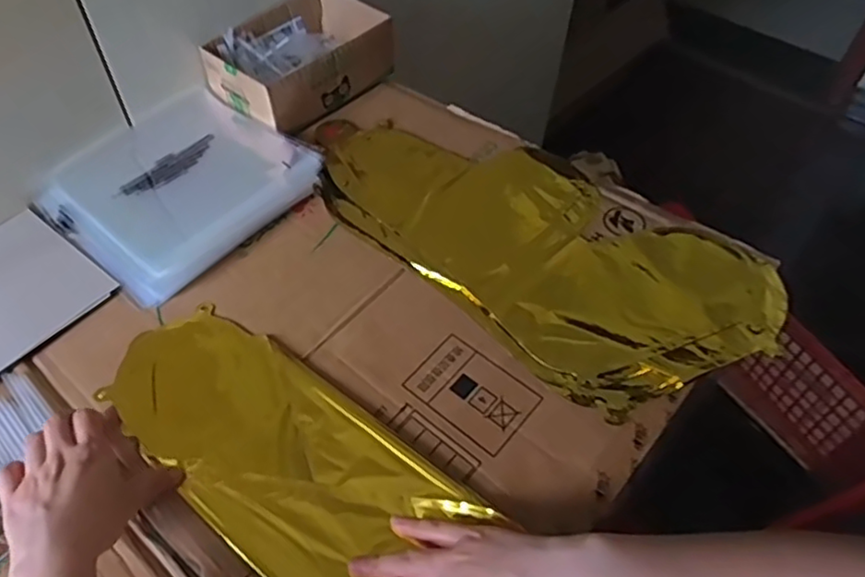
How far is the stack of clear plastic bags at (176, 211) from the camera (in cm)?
65.5
